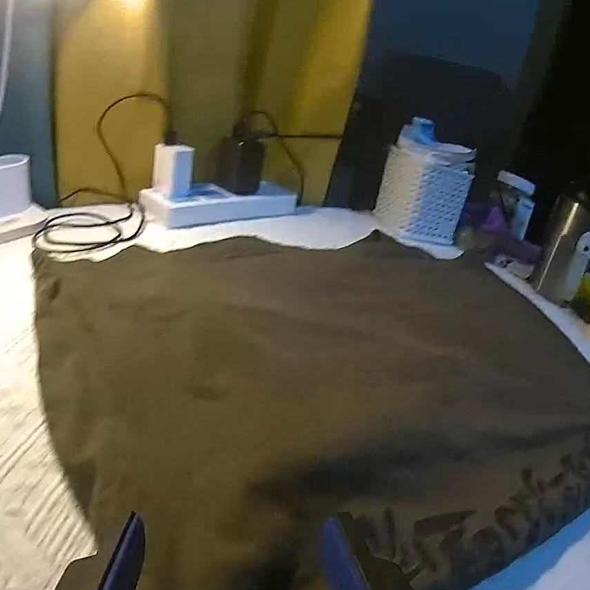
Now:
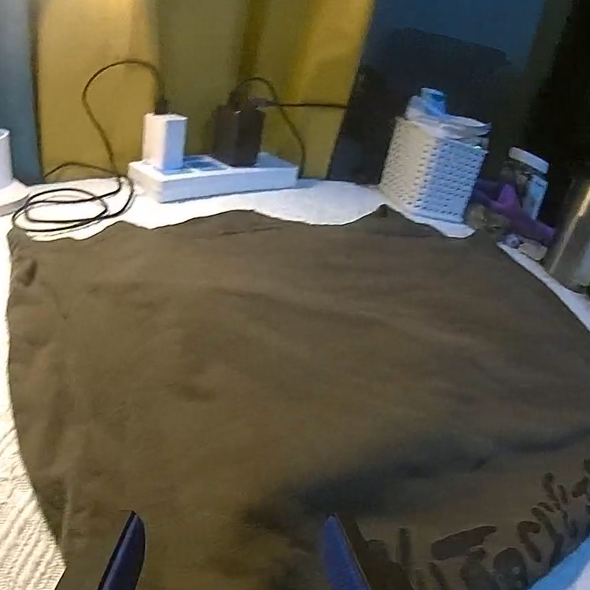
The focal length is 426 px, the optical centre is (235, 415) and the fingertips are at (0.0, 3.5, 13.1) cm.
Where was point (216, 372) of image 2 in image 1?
[226, 376]
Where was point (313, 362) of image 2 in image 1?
[311, 369]
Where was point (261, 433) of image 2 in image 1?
[266, 427]
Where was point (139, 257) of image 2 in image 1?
[154, 277]
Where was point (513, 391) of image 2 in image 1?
[496, 395]
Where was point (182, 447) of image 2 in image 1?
[196, 438]
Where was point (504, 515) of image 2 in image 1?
[484, 501]
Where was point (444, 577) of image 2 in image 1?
[426, 551]
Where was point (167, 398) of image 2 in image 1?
[182, 397]
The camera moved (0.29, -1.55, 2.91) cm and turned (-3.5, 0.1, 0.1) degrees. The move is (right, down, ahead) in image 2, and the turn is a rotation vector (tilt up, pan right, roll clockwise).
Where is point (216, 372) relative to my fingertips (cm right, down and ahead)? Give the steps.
In image 1: (226, 376)
Lens distortion: small
With the camera's turn undone = (226, 376) rotated by (3.5, -0.1, -0.1) degrees = (225, 350)
Disparity in y = 350 - 372 = -22 px
Pixels from centre = 350 - 415 = -65 px
Depth = (focal length * move down - pixels from centre * move ahead) / disparity = (426 * (-1.55) - (-65) * 2.91) / (-22) = (-660.3 - (-189.15)) / (-22) = -471.15 / (-22) = 21.4 cm
Right of the camera = (x - centre x) * depth / focal length = (216 - 235) * 21.4 / 426 = -1.0 cm
Down from the camera = (y - centre y) * depth / focal length = (372 - 415) * 21.4 / 426 = -2.2 cm
From the fingertips = (right, down, depth) - fingertips = (-1.0, -2.2, 21.4) - (0.0, 3.5, 13.1) = (-1.0, -5.7, 8.3) cm
Between the fingers? no
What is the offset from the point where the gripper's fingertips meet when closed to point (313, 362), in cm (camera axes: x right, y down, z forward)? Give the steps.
In image 1: (311, 369)
Lens distortion: small
With the camera's turn undone = (311, 369) rotated by (3.5, -0.1, -0.1) degrees = (311, 342)
Disparity in y = 342 - 362 = -20 px
Pixels from centre = 342 - 415 = -73 px
Depth = (focal length * move down - pixels from centre * move ahead) / disparity = (426 * (-1.55) - (-73) * 2.91) / (-20) = (-660.3 - (-212.43)) / (-20) = -447.87 / (-20) = 22.4 cm
Right of the camera = (x - centre x) * depth / focal length = (313 - 235) * 22.4 / 426 = 4.1 cm
Down from the camera = (y - centre y) * depth / focal length = (362 - 415) * 22.4 / 426 = -2.8 cm
From the fingertips = (right, down, depth) - fingertips = (4.1, -2.8, 22.4) - (0.0, 3.5, 13.1) = (4.1, -6.3, 9.3) cm
Between the fingers? no
